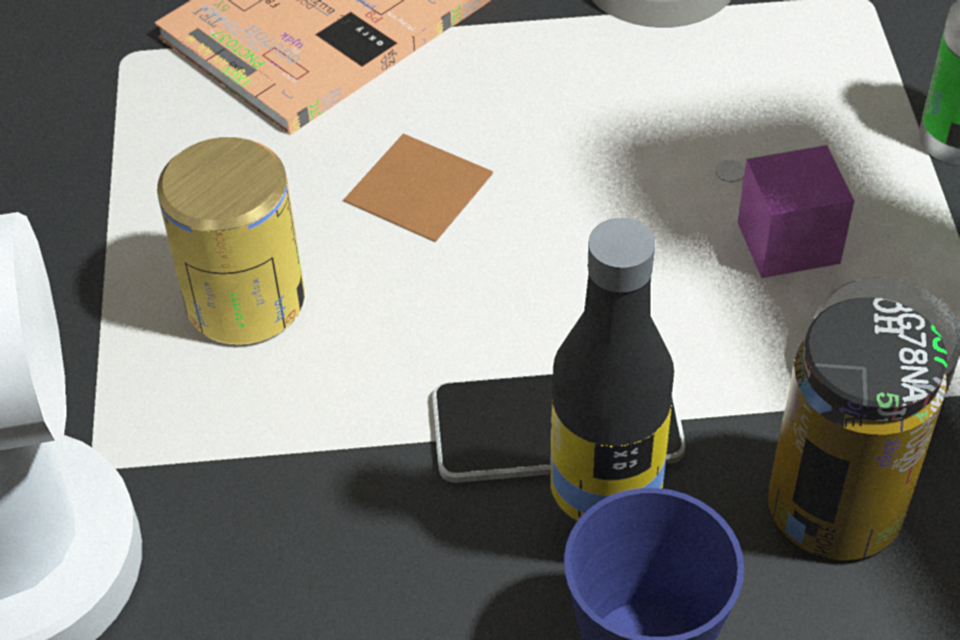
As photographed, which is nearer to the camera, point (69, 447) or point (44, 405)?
point (44, 405)

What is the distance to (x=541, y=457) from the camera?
0.94 meters

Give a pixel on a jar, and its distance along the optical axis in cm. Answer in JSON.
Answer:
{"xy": [856, 427], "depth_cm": 80.8}

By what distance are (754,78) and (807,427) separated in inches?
15.22

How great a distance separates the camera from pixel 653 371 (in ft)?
2.60

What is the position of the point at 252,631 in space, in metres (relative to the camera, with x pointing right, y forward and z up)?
(-0.121, 0.885, -0.166)

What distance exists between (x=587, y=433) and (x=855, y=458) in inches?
5.31

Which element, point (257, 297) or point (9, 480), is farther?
point (257, 297)

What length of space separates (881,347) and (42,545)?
43.5cm

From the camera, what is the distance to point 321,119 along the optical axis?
113.2cm

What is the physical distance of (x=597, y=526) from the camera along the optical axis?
82.9 cm

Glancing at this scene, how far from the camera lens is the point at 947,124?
1070mm

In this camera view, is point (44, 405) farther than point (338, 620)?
No

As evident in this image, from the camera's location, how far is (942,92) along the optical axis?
1058mm

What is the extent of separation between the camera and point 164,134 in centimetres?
112.6

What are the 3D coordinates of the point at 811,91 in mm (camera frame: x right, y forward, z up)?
(227, 1138, 157)

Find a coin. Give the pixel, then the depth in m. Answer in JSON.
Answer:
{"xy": [730, 171], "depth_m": 1.089}

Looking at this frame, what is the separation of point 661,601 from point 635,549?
0.04 meters

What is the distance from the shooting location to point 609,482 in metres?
0.84
